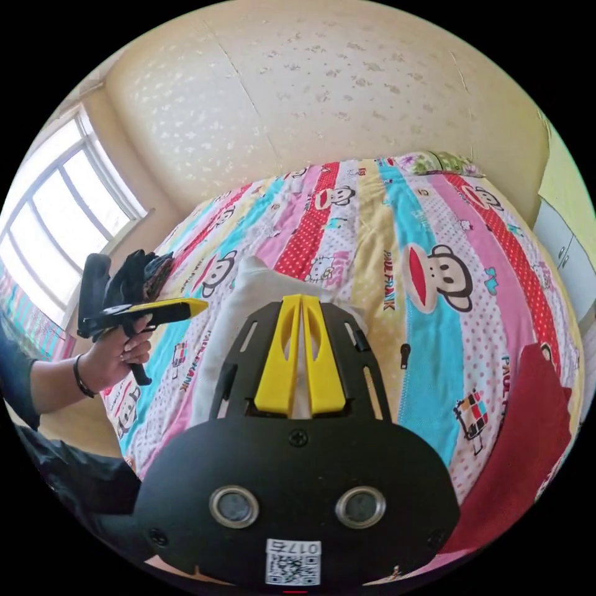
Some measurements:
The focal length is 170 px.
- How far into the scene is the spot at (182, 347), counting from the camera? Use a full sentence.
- The camera's distance to the spot at (182, 347) comes out to 398 mm.
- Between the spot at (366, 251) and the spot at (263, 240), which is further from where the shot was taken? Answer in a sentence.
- Of the pair the spot at (263, 240) and the spot at (366, 251), the one farther out is the spot at (263, 240).
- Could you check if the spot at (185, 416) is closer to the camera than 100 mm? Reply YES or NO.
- NO.
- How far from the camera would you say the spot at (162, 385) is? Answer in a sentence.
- The range from the camera to the spot at (162, 385) is 352 mm.
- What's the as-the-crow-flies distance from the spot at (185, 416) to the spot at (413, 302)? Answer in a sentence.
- The vector from the spot at (185, 416) to the spot at (413, 302) has a length of 529 mm.
